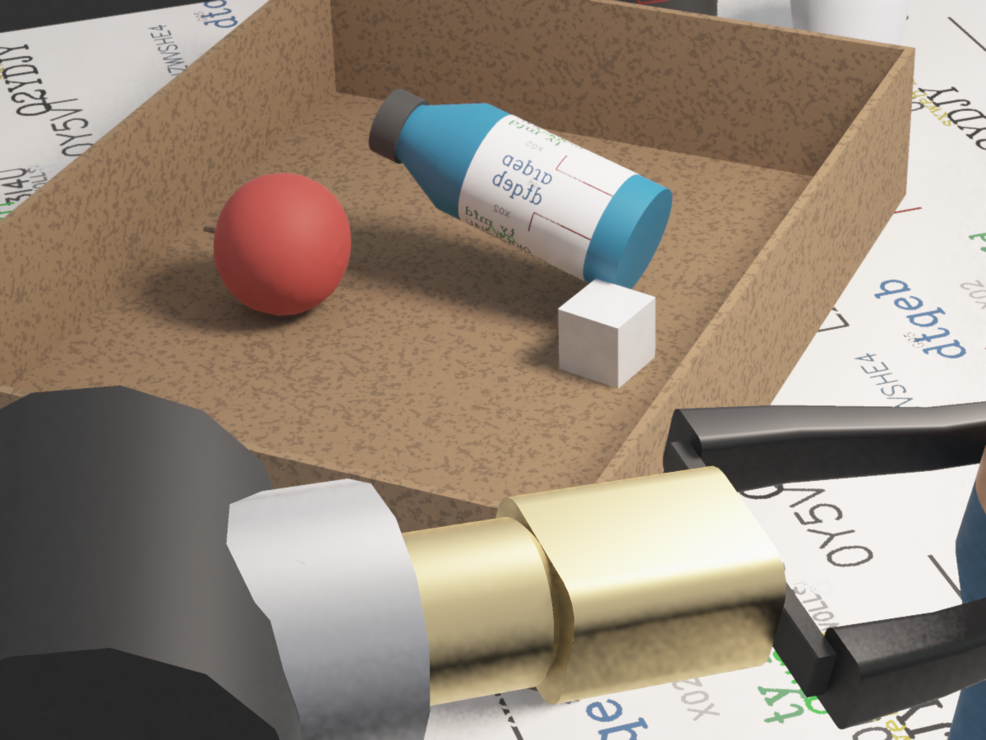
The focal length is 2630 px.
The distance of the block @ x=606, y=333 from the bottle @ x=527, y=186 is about 7.5 cm.
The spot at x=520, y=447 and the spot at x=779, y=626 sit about 40.1 cm from each other.
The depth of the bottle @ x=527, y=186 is 110.3 cm.
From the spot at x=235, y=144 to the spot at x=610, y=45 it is 18.4 cm.
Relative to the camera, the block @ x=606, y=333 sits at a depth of 107.6 cm.
